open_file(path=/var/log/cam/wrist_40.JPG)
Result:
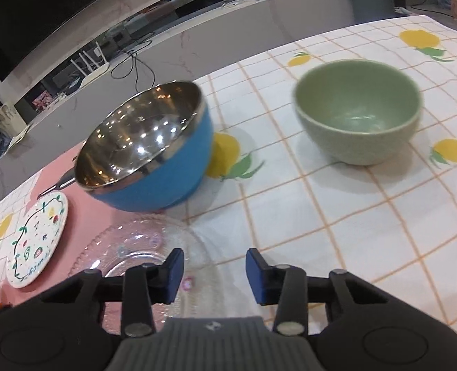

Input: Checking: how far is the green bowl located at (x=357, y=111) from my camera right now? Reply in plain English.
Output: Relative to the camera, the green bowl located at (x=357, y=111) sits at a depth of 18.8 cm.
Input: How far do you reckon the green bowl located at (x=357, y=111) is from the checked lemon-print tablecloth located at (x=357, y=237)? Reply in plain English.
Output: The direct distance between the green bowl located at (x=357, y=111) and the checked lemon-print tablecloth located at (x=357, y=237) works out to 10.4 cm.
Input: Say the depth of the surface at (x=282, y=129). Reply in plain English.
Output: From where the picture was taken, the surface at (x=282, y=129) is about 22.9 cm away.
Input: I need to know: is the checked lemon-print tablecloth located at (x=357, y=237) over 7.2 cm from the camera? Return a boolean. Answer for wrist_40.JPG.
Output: True
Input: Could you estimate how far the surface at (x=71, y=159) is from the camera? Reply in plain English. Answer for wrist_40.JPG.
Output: The surface at (x=71, y=159) has a depth from the camera of 36.6 cm.
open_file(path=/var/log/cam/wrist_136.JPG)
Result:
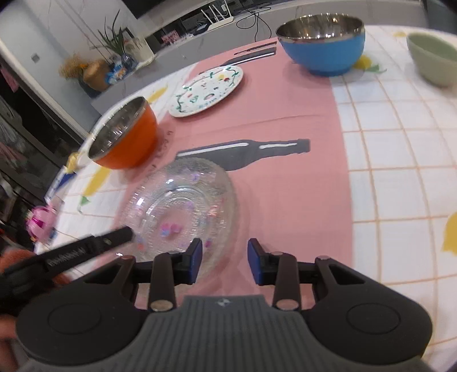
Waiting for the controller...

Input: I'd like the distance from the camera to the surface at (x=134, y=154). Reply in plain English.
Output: The image puts the surface at (x=134, y=154) at a depth of 27.6 cm.
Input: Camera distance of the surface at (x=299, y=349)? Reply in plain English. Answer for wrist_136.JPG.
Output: Relative to the camera, the surface at (x=299, y=349) sits at a depth of 3.8 cm.
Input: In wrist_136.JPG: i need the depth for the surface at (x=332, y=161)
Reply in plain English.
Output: The distance from the camera to the surface at (x=332, y=161) comes out to 16.9 cm.
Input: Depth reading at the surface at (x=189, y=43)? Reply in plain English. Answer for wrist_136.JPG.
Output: The surface at (x=189, y=43) has a depth from the camera of 119.7 cm.
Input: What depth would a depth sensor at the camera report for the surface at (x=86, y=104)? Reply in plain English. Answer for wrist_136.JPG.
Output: The camera sees the surface at (x=86, y=104) at a depth of 188.7 cm.
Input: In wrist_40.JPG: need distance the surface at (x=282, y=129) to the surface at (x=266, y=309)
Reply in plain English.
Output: The direct distance between the surface at (x=282, y=129) and the surface at (x=266, y=309) works out to 15.5 cm.
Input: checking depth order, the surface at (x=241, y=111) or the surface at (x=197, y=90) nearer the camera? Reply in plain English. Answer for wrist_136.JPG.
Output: When the surface at (x=241, y=111) and the surface at (x=197, y=90) are compared by distance to the camera, the closer is the surface at (x=241, y=111).
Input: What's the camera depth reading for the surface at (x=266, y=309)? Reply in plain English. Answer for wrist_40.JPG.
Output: Measured from the camera, the surface at (x=266, y=309) is 13.7 cm away.
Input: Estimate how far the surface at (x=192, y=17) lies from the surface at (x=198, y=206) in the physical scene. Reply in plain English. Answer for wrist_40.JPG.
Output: As the crow flies, the surface at (x=198, y=206) to the surface at (x=192, y=17) is 138.7 cm.
